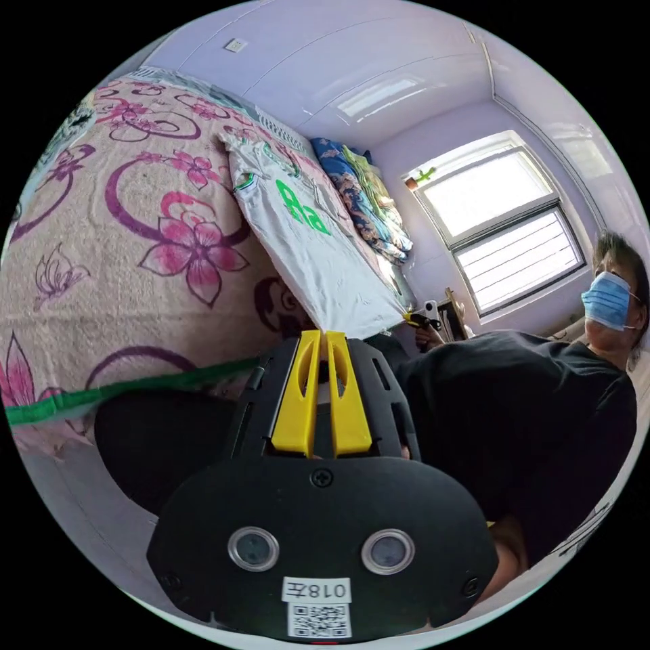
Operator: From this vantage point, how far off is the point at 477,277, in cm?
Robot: approx. 137.2 cm
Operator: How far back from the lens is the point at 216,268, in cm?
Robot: approx. 20.4 cm
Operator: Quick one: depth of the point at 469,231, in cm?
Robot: approx. 118.7 cm
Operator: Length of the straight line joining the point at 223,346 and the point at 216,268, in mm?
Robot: approx. 96 mm
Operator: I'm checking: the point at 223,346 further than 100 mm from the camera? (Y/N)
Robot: Y
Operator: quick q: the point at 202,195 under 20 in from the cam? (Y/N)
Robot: Y
